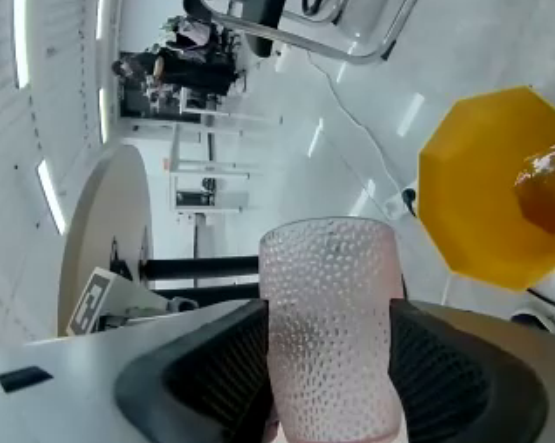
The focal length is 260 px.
(1) Depth check: is pixel 292,196 in front of pixel 452,264 from the camera's point of view?
Solution: no
(2) I'd like to know which is nearer the camera: pixel 353,91 or pixel 515,136. Reply in plain English.
Solution: Pixel 515,136, I think.
(3) camera to pixel 119,267 distance pls
Use centimetres. Reply in plain English.
Solution: I'd say 54.3cm.
(4) Which sits in front relative to the camera, pixel 349,49 or pixel 304,46? Reply in plain English.
Solution: Pixel 304,46, I think.
(5) Distance, pixel 353,91 to pixel 119,267 in centimetres? Reply in plain English.
Solution: Just about 96.2cm.
